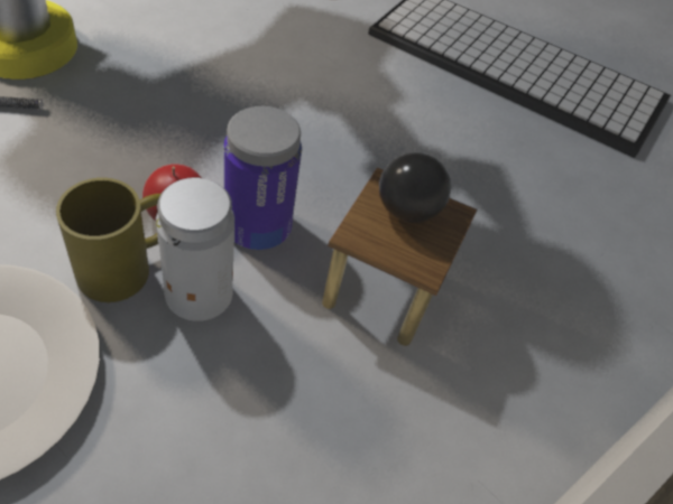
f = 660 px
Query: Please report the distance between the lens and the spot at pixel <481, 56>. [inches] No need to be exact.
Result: Approx. 33 inches.
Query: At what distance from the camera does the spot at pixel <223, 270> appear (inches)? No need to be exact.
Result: Approx. 21 inches.
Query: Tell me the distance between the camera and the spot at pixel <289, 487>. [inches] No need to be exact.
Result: Approx. 20 inches.
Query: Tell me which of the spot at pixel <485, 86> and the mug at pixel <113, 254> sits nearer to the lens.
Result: The mug at pixel <113, 254>.
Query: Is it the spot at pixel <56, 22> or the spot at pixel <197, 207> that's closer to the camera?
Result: The spot at pixel <197, 207>.
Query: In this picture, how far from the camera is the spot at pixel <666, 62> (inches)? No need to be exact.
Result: Approx. 36 inches.
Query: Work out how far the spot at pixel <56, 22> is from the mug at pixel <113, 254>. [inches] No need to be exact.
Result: Approx. 15 inches.
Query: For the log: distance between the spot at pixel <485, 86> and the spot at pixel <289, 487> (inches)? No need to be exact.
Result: Approx. 22 inches.
